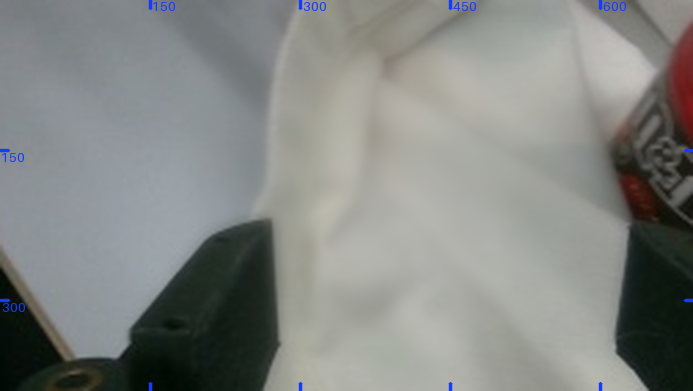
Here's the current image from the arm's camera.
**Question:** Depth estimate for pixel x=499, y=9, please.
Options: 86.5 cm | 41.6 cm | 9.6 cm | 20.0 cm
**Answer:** 20.0 cm

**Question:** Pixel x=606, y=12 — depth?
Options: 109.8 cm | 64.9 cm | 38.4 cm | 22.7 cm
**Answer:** 22.7 cm

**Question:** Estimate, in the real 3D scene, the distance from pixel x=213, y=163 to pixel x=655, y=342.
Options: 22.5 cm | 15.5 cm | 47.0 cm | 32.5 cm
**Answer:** 15.5 cm

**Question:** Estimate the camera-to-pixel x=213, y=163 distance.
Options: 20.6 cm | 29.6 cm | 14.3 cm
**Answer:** 20.6 cm

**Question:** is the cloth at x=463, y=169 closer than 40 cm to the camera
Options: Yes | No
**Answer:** Yes

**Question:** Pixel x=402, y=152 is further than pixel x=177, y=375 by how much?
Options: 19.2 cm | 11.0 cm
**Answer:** 11.0 cm

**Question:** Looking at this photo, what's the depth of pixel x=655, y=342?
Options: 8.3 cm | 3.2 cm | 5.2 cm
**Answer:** 8.3 cm

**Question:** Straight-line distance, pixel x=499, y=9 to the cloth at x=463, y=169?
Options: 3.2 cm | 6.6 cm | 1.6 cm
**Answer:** 6.6 cm

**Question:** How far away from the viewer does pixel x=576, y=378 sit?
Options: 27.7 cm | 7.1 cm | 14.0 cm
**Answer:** 14.0 cm

